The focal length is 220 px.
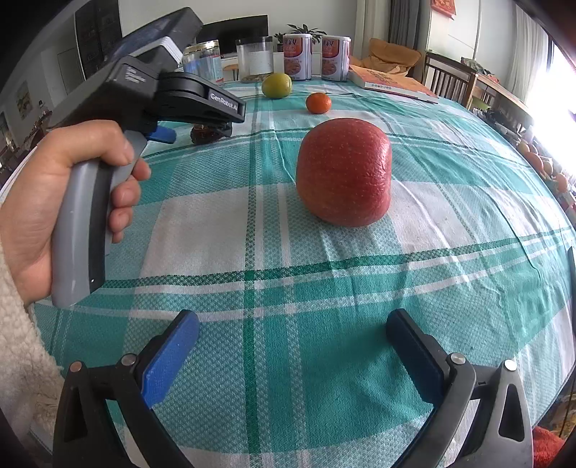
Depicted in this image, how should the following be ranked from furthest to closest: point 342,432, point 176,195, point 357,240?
1. point 176,195
2. point 357,240
3. point 342,432

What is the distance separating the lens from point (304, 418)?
0.080 meters

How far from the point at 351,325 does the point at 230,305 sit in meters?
0.065

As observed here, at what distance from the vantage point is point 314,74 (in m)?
0.427

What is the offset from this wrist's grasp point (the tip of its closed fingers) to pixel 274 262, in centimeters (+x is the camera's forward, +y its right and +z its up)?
(0.0, -1.1, 2.8)

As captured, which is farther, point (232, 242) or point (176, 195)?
point (176, 195)

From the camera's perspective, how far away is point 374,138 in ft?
0.336

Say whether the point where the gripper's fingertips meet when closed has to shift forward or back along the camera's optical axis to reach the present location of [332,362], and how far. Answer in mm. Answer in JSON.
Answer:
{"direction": "back", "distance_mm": 33}

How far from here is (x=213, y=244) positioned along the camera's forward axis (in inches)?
5.44

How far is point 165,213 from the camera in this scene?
15.8cm

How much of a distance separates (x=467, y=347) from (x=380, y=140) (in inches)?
5.23

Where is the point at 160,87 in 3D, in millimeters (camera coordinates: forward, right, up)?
(79, -70, 86)

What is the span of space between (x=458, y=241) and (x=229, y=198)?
0.185m

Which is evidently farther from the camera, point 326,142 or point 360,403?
point 326,142

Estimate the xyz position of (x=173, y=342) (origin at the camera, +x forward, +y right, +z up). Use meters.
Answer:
(0.079, -0.050, -0.040)

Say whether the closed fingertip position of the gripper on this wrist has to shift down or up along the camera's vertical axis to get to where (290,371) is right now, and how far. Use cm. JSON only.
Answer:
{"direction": "down", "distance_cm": 2.3}

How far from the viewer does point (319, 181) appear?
0.113 meters

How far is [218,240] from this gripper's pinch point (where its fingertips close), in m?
0.065

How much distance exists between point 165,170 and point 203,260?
0.443 ft

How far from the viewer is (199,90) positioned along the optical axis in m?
0.102

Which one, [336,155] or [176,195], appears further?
[176,195]

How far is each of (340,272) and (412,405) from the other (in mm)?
87

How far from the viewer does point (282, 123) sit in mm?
245

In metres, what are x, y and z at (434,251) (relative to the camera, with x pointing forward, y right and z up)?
(0.133, 0.101, -0.003)

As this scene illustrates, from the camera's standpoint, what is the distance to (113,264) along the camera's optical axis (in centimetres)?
13.1

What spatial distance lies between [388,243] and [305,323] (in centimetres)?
7.6

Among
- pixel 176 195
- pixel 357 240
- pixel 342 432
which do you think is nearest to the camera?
pixel 342 432
